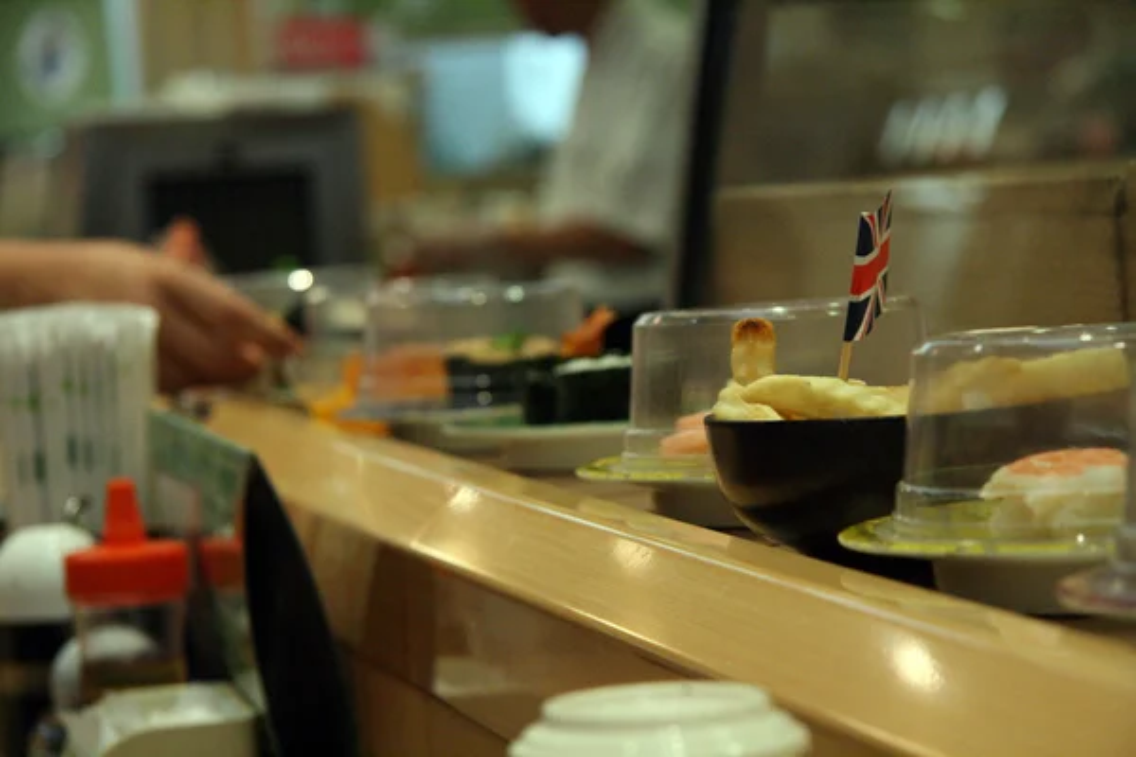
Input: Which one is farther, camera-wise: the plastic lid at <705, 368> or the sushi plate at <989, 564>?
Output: The plastic lid
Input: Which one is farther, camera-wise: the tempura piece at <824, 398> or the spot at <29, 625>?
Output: The spot at <29, 625>
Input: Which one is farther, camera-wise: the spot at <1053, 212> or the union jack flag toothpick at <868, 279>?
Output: The spot at <1053, 212>
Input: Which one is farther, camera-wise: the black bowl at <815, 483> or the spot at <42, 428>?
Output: The spot at <42, 428>
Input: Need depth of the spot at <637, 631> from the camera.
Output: 118cm
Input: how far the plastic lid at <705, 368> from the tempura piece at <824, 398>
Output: 19cm
